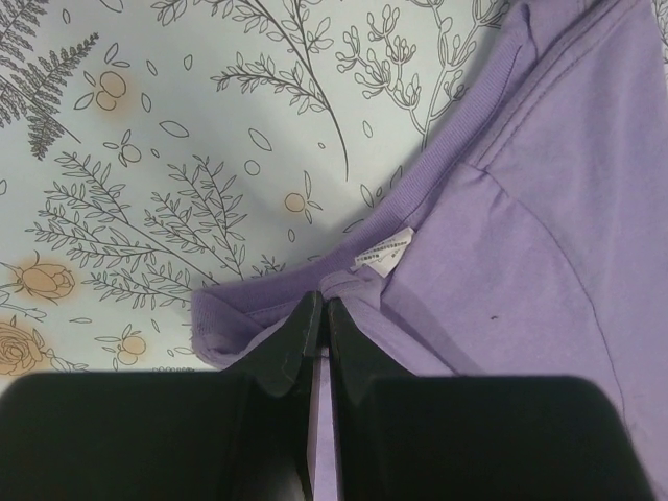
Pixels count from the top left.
> Tell me the distance between the spot at pixel (x=233, y=187) and the spot at pixel (x=377, y=230). I need it in cm. Leave out the unit.
6.3
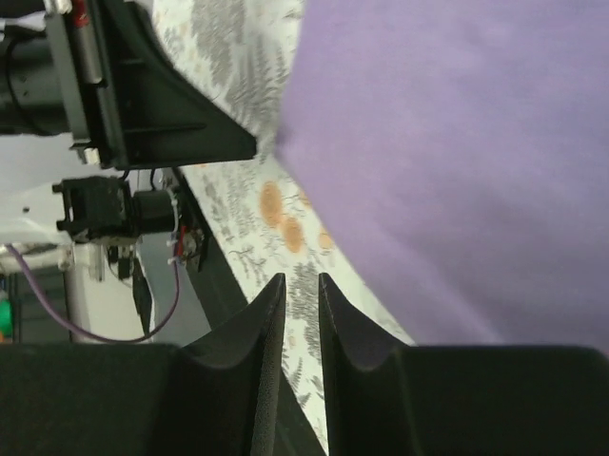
> Tell me the distance between the spot at pixel (x=481, y=290) and the spot at pixel (x=307, y=442). I need it in cm. Leave out the unit.
22.6
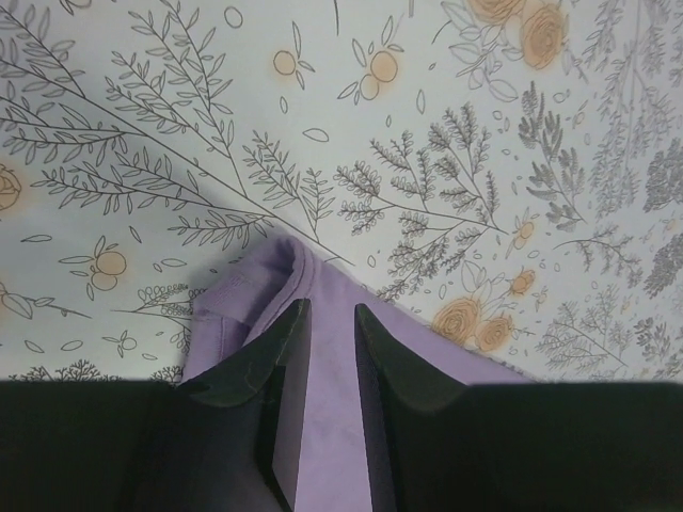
> Tell me the distance between the spot at pixel (x=306, y=491) and the spot at pixel (x=98, y=162). I need it in cm. Leave out the unit.
21.1
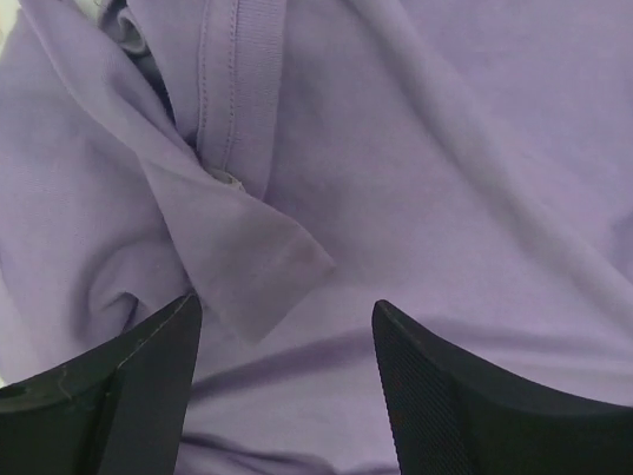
> Tell me the distance between the spot at pixel (x=393, y=85) and the spot at pixel (x=328, y=44). I need it in cm. Leave out the unit.
2.8
